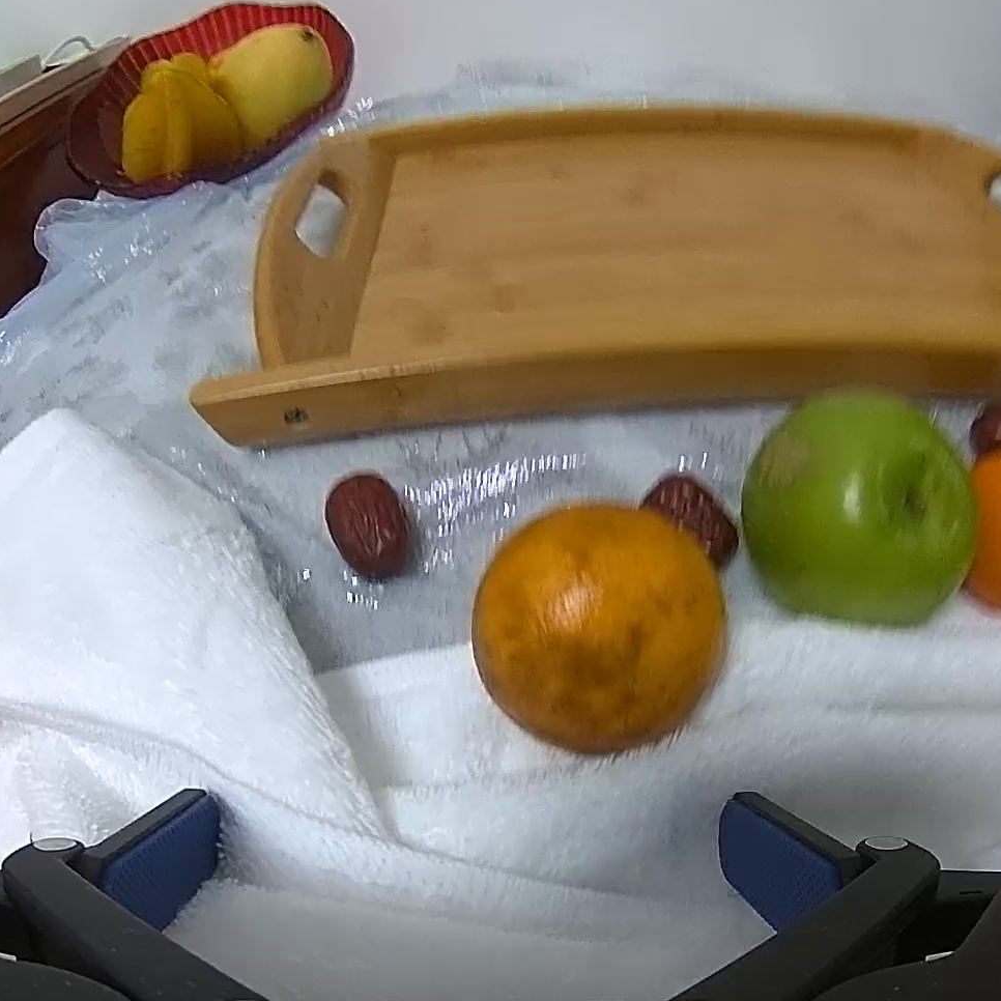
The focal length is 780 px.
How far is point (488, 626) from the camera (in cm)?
14.9
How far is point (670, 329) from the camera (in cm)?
20.9
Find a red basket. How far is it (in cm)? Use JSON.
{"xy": [95, 122], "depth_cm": 43.8}
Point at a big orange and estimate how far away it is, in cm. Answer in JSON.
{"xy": [596, 608], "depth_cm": 13.9}
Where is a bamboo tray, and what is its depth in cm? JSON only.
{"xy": [608, 258], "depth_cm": 27.4}
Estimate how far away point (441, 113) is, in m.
0.47
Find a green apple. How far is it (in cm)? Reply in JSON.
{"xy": [855, 491], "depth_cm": 14.8}
